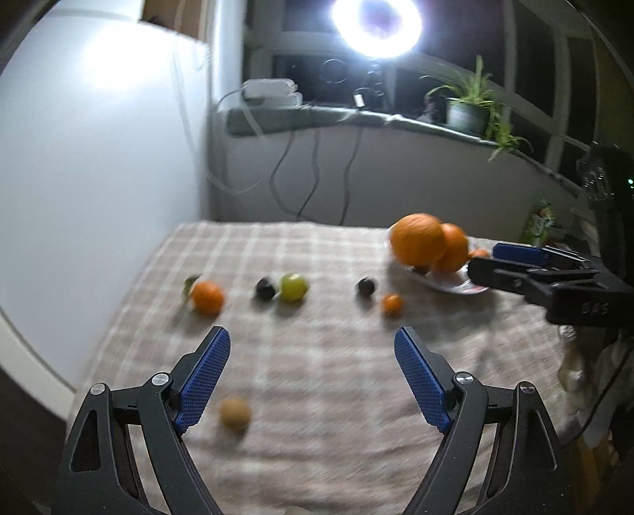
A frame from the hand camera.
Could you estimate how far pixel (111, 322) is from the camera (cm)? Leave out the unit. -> 22.1
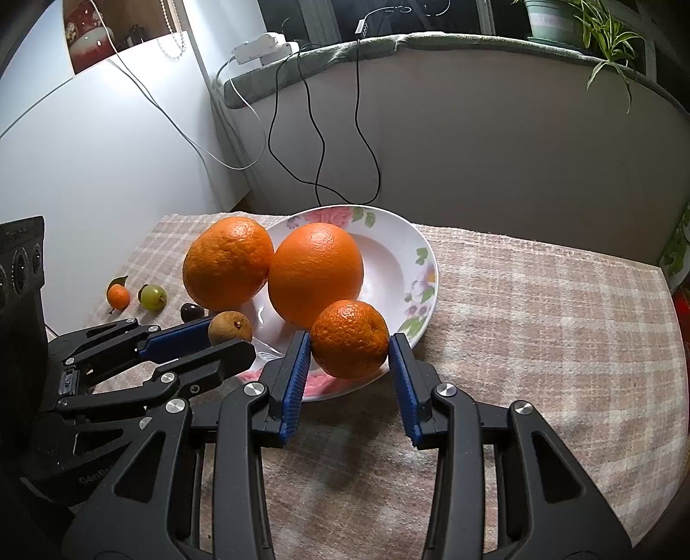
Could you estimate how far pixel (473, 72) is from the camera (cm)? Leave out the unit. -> 30.5
